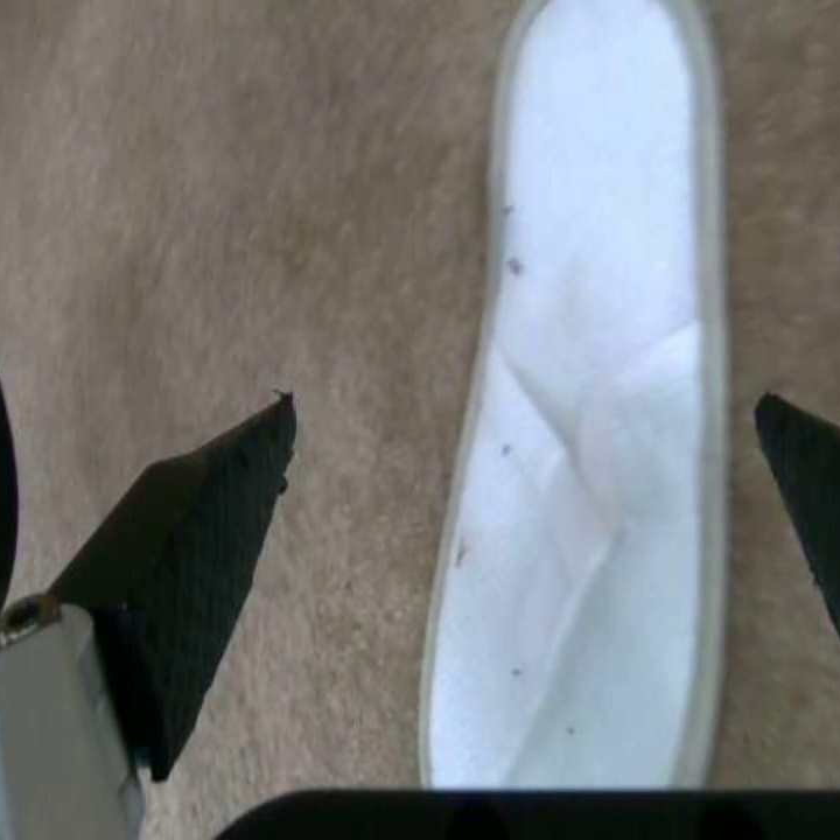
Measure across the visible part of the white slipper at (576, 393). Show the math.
Real size ≈ 8.9 cm
Opposite edges: (472, 390), (725, 399)
Size in pixels = sqrt((725 - 472)^2 + (399 - 390)^2) = 253 px
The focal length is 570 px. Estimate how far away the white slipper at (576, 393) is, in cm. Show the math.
Depth = focal length * real size / size in pixels = 570 * 8.9 / 253 = 20.1 cm
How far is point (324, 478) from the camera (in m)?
0.270
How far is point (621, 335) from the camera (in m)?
0.178
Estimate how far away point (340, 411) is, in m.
0.265
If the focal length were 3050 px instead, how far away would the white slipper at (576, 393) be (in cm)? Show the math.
Depth = focal length * real size / size in pixels = 3050 * 8.9 / 253 = 107.3 cm
